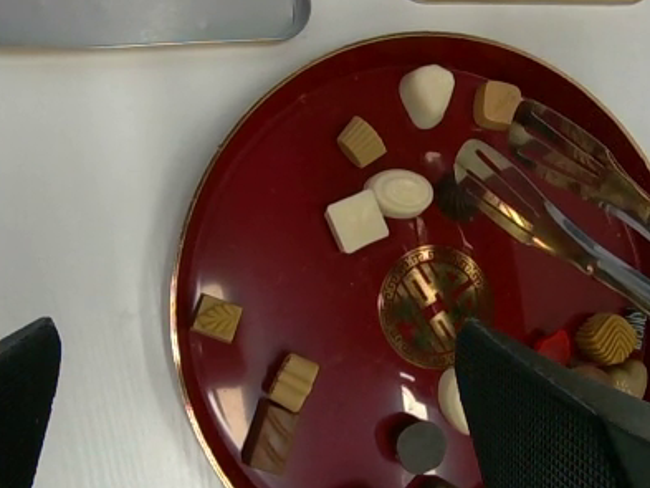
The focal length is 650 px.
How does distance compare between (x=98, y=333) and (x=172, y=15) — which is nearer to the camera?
(x=98, y=333)

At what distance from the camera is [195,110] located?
0.347m

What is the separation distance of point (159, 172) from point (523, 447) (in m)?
0.264

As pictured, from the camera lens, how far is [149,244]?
33.3cm

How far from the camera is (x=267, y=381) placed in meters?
0.340

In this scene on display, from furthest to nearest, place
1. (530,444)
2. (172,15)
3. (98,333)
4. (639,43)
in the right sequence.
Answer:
(639,43) → (172,15) → (98,333) → (530,444)

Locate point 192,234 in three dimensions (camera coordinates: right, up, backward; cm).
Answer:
(-6.8, 0.5, -32.9)

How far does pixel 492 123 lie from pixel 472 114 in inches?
0.49

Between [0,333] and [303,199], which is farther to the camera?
[303,199]

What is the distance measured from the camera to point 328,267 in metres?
0.356

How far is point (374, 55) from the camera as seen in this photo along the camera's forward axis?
1.186ft

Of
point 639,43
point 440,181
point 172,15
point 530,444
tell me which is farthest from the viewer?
point 639,43

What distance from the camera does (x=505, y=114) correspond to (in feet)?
1.263

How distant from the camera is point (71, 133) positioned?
327 mm

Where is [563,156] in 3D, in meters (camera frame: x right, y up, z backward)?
(0.108, 0.040, -0.306)

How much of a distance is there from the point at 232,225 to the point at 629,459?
27.6 centimetres

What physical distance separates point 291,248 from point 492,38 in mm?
180

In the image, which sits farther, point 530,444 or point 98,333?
point 98,333

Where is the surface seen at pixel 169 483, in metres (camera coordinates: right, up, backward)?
(-0.080, -0.123, -0.324)

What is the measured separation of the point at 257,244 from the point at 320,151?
0.063 metres

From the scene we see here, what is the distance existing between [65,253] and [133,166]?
2.25 inches

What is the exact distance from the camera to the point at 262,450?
12.66 inches

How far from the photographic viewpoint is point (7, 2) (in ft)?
1.058
